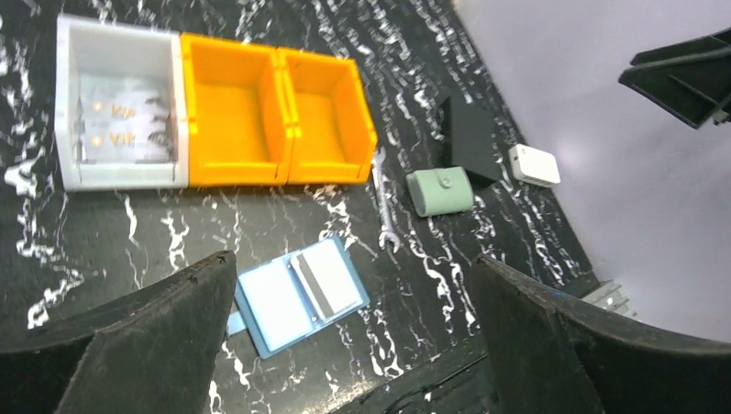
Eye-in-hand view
Prompt: Distance from the card seen at (328, 277) to the surface at (134, 205) in cm?
Response: approx 24.6 centimeters

Prompt: I'd like the distance from the camera to the card seen at (328, 277). (in cm)
Response: I'd say 50.9 centimeters.

Prompt: distance camera the holder seen at (271, 300)
(in cm)
Response: 46.9 centimeters from the camera.

Prompt: Please estimate how far the holder seen at (271, 300) lies from the surface at (143, 370). (in cm)
Response: Just about 39.8 centimeters.

Prompt: How far back from the lens is the surface at (69, 391) in cm?
Response: Roughly 6.2 centimeters.

Prompt: depth from camera for the surface at (470, 206)
(in cm)
Response: Roughly 67.4 centimeters from the viewpoint.

Prompt: In terms of depth, which comes first from the camera: the surface at (134, 205) or the surface at (316, 178)?
Response: Closer: the surface at (134, 205)

